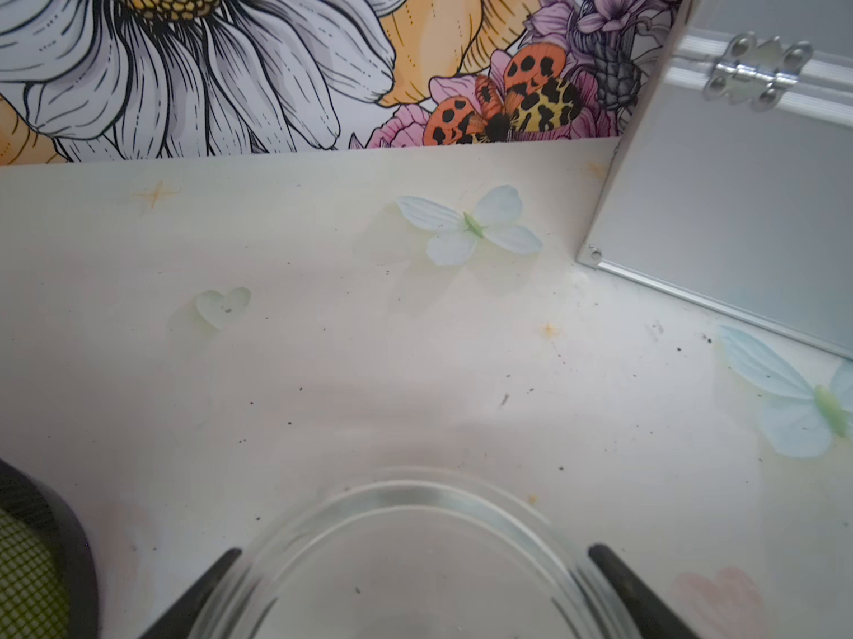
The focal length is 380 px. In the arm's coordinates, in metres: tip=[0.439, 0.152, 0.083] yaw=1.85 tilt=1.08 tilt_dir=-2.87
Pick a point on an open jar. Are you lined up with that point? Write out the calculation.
Open jar: pixel (409, 610)
Spot straight below the gripper: (412, 593)
Offset right in the picture ≈ -0.001 m
Offset up in the picture ≈ -0.006 m
Picture right, in the arm's axes = (cos(yaw), sin(yaw)) = (cos(1.85), sin(1.85)) = (-0.276, 0.961)
Picture up, in the arm's axes = (-sin(yaw), cos(yaw)) = (-0.961, -0.276)
Move = offset right × picture right + offset up × picture up = -0.001 × (-0.276, 0.961) + (-0.006) × (-0.961, -0.276) = (0.006, 0.001) m
Target = tip + move = (0.439, 0.152) + (0.006, 0.001) = (0.445, 0.153) m
Length of the move = √(0.006² + 0.001²) = 0.006 m
Lined up (within 0.02 m)? 0.006 < 0.02, so yes
